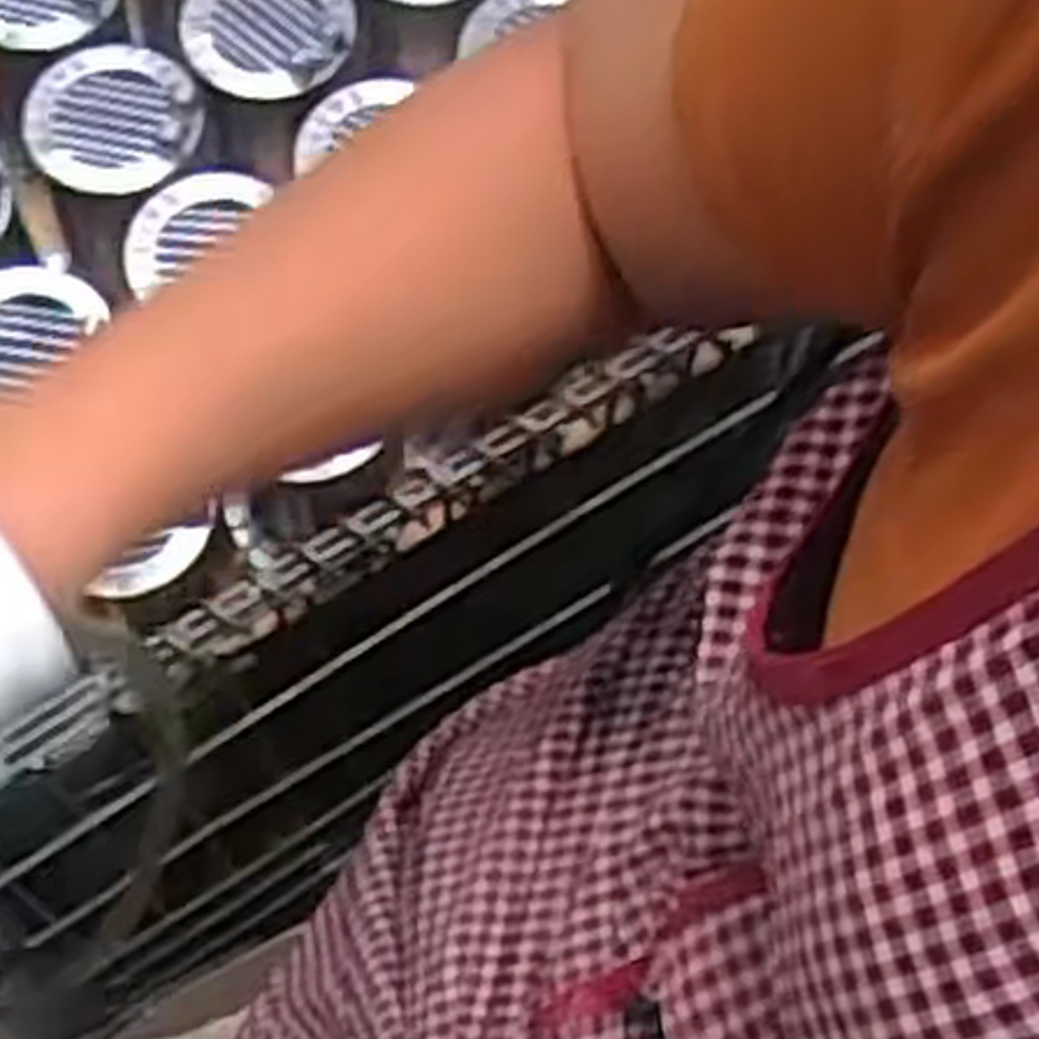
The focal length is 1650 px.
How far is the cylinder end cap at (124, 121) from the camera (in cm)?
83.3
